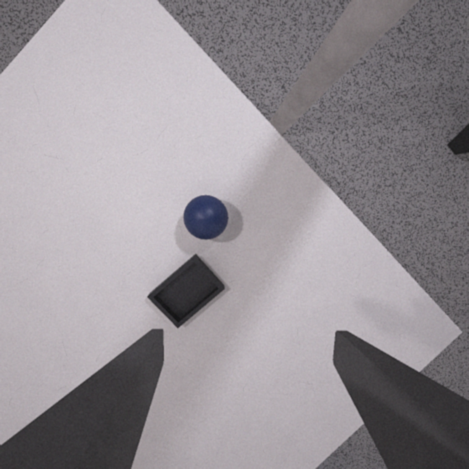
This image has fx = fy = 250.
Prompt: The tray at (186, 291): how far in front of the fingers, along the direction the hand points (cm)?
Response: 32.1 centimetres.

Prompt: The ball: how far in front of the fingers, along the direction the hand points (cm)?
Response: 25.9 centimetres.

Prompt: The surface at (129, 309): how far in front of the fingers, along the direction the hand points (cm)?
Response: 32.0 centimetres.

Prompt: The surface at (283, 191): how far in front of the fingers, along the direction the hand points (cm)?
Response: 33.1 centimetres.

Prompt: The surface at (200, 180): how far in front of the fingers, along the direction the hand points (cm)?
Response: 32.6 centimetres.

